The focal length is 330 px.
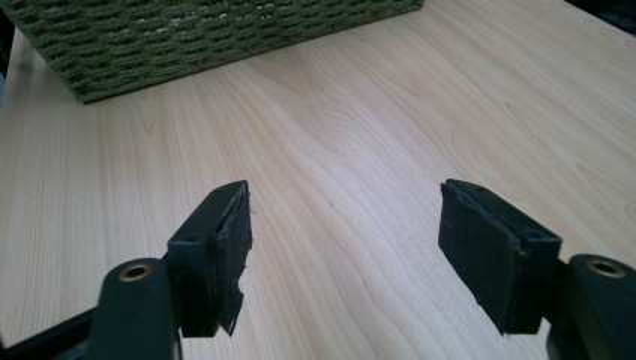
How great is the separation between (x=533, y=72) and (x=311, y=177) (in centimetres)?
24.1

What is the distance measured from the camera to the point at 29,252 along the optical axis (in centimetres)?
21.5

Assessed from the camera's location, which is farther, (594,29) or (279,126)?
(594,29)

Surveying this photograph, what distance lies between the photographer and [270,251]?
0.211m

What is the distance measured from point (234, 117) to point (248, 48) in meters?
0.091

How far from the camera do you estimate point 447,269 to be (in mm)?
200

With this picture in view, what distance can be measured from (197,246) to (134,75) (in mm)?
300

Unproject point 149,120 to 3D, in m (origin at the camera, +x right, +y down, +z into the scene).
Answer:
(-0.148, -0.052, 0.286)

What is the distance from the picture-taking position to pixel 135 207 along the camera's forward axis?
23.4 cm

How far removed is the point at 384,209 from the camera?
0.744 ft

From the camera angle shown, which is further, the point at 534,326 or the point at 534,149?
the point at 534,149

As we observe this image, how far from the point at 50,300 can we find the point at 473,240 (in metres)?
0.239

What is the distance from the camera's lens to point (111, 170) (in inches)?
10.03

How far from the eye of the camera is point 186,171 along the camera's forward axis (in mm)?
252

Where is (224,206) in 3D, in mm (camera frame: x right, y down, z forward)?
(-23, 7, 82)

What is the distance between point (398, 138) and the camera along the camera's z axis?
0.264 meters

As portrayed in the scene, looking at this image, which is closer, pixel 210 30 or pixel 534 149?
pixel 534 149
